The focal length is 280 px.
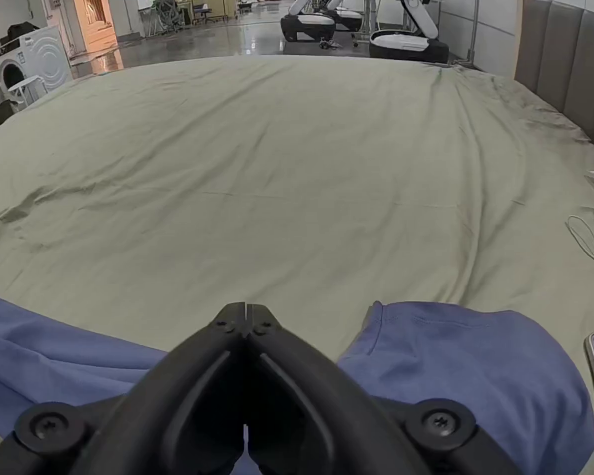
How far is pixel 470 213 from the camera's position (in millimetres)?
313

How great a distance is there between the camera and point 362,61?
2.617ft

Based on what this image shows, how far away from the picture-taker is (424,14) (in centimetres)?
178.7

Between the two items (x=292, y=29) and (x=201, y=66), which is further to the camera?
(x=292, y=29)

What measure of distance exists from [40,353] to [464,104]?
841mm

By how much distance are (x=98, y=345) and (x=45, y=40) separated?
3060 millimetres

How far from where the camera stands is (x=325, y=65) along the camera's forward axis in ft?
2.447

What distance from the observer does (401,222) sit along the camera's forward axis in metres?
0.303

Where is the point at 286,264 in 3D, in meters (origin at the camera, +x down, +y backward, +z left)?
(0.025, -0.262, 0.009)

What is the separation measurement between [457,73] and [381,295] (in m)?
0.928

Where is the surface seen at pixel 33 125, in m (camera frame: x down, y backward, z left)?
(-0.298, -0.527, 0.756)

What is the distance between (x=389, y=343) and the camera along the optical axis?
20.6 centimetres

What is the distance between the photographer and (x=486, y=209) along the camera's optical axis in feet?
1.041

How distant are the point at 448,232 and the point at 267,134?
302 millimetres

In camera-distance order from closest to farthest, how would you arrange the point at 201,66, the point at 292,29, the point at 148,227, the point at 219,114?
the point at 148,227
the point at 219,114
the point at 201,66
the point at 292,29

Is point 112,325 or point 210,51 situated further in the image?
point 210,51

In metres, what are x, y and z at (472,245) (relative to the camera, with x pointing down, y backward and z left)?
(0.016, -0.279, -0.192)

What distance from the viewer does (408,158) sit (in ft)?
1.273

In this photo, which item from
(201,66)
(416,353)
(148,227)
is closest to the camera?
(416,353)

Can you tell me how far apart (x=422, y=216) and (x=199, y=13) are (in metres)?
8.103

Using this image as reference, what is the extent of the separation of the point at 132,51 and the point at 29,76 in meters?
3.829

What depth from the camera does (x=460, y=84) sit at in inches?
26.68

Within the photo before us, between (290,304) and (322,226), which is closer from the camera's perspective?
(290,304)
